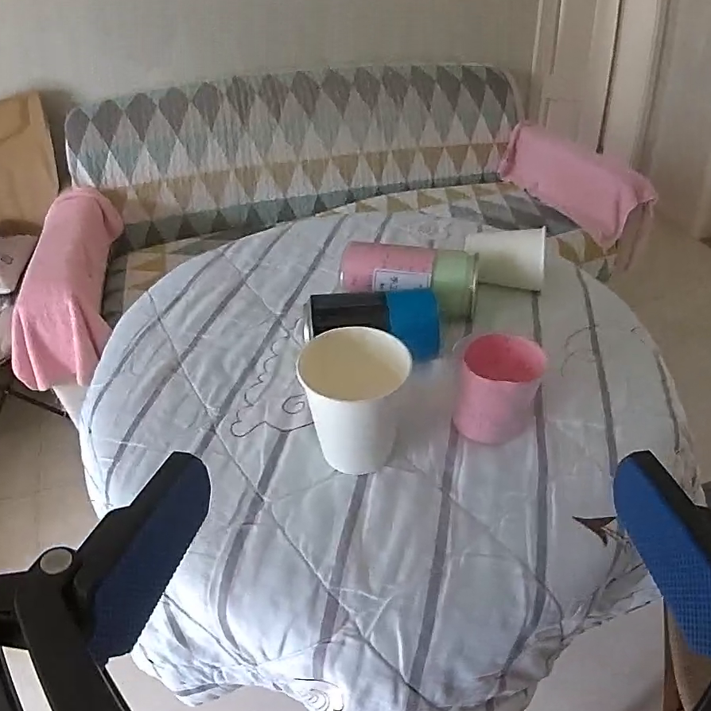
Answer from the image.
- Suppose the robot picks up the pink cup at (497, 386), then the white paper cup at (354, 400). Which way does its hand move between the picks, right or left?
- Left.
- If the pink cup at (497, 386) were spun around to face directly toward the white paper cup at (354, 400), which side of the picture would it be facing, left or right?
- Left.
